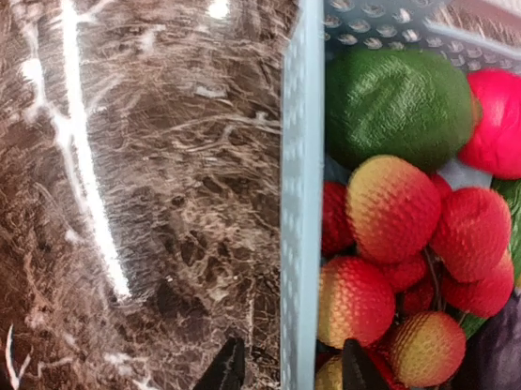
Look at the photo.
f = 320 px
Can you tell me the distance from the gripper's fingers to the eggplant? 159 mm in a straight line.
